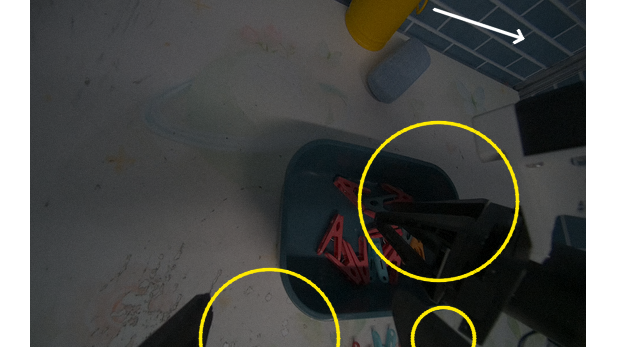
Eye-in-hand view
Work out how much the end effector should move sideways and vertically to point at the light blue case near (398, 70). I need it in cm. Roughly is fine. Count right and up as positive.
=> 16, 10
